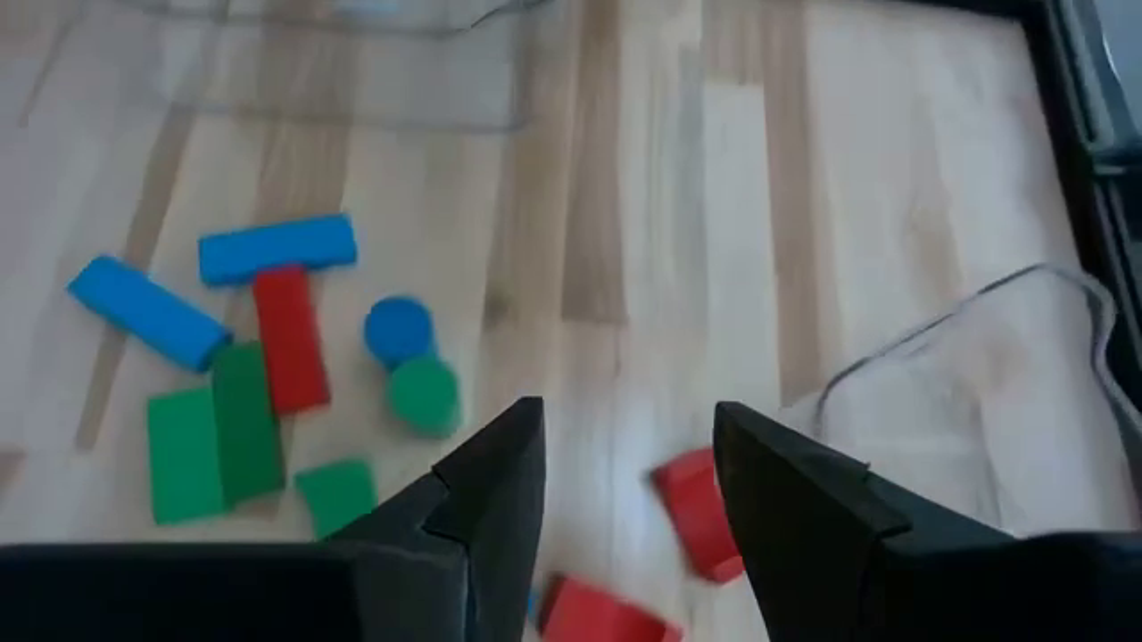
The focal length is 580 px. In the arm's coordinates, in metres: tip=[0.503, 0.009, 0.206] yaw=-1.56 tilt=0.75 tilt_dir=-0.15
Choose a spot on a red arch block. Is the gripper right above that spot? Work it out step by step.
Red arch block: pixel (684, 478)
Spot straight below the gripper: (548, 502)
Offset right in the image ≈ 0.064 m
Offset up in the image ≈ 0.010 m
Image right, in the arm's axes = (cos(yaw), sin(yaw)) = (cos(-1.56), sin(-1.56)) = (0.011, -1.000)
Image up, in the arm's axes = (-sin(yaw), cos(yaw)) = (1.000, 0.011)
Move = offset right × image right + offset up × image up = 0.064 × (0.011, -1.000) + 0.010 × (1.000, 0.011) = (0.011, -0.064) m
Target = tip + move = (0.503, 0.009) + (0.011, -0.064) = (0.514, -0.055) m
Distance to move = √(0.011² + (-0.064)²) = 0.065 m
Lined up (within 0.02 m)? 0.065 ≥ 0.02, so no
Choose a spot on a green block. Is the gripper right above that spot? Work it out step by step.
Green block: pixel (334, 484)
Spot straight below the gripper: (548, 502)
Offset right in the image ≈ -0.100 m
Offset up in the image ≈ 0.003 m
Image right, in the arm's axes = (cos(yaw), sin(yaw)) = (cos(-1.56), sin(-1.56)) = (0.011, -1.000)
Image up, in the arm's axes = (-sin(yaw), cos(yaw)) = (1.000, 0.011)
Move = offset right × image right + offset up × image up = -0.100 × (0.011, -1.000) + 0.003 × (1.000, 0.011) = (0.002, 0.100) m
Target = tip + move = (0.503, 0.009) + (0.002, 0.100) = (0.505, 0.109) m
Distance to move = √(0.002² + 0.100²) = 0.100 m
Lined up (within 0.02 m)? 0.100 ≥ 0.02, so no
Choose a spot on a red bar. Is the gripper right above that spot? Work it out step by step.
Red bar: pixel (288, 321)
Spot straight below the gripper: (548, 502)
Offset right in the image ≈ -0.137 m
Offset up in the image ≈ 0.083 m
Image right, in the arm's axes = (cos(yaw), sin(yaw)) = (cos(-1.56), sin(-1.56)) = (0.011, -1.000)
Image up, in the arm's axes = (-sin(yaw), cos(yaw)) = (1.000, 0.011)
Move = offset right × image right + offset up × image up = -0.137 × (0.011, -1.000) + 0.083 × (1.000, 0.011) = (0.081, 0.138) m
Target = tip + move = (0.503, 0.009) + (0.081, 0.138) = (0.584, 0.147) m
Distance to move = √(0.081² + 0.138²) = 0.160 m
Lined up (within 0.02 m)? 0.160 ≥ 0.02, so no
